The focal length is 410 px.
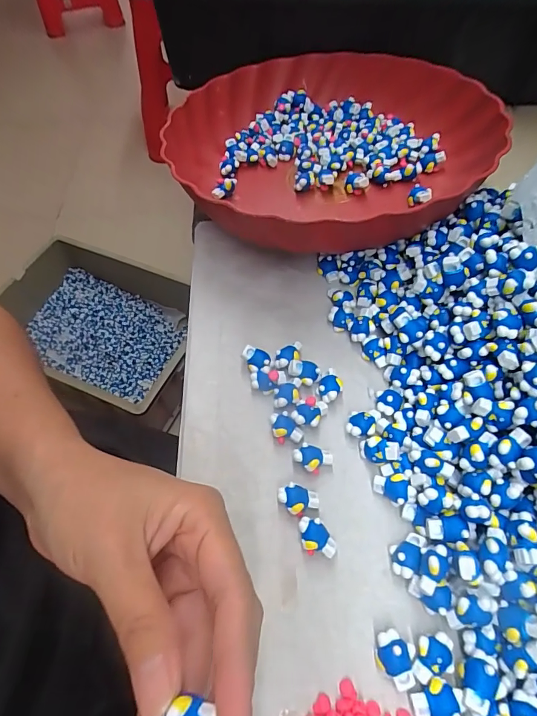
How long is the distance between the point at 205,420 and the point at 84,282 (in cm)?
109.0

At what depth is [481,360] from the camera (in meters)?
0.23

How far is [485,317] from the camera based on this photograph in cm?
22.5

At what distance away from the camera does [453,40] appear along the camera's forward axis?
36.7 centimetres

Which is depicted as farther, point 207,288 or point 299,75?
point 299,75

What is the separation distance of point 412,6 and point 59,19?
2572 mm

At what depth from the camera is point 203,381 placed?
10.44 inches

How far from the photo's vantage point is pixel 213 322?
0.29m

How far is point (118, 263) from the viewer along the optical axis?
1.10 m

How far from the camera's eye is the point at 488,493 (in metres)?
0.20

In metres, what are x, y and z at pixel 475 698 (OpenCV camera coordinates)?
(0.085, 0.140, 0.168)

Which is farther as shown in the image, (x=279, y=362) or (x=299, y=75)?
(x=299, y=75)

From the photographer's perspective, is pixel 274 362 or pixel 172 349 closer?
pixel 274 362

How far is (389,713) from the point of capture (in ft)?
0.58

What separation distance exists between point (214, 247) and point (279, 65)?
0.19 m

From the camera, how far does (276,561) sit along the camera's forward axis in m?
0.21

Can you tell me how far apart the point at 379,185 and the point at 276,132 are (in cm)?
11.1

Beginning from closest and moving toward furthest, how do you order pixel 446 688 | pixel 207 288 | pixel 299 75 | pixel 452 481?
pixel 446 688 < pixel 452 481 < pixel 207 288 < pixel 299 75

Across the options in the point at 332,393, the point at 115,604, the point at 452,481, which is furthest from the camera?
the point at 332,393

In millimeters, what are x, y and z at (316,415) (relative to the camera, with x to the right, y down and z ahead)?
(28, 34, 238)

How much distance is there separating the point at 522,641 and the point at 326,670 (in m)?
0.09

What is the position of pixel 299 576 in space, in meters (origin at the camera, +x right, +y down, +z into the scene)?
(0.015, 0.109, 0.205)

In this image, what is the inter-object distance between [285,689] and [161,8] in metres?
0.50
